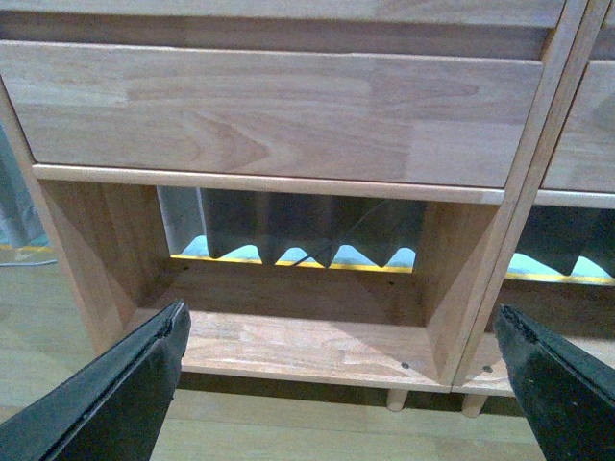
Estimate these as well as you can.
[request] For this image, determine the depth of the pale wood floor located at 289,426.
[reply] 0.702 metres
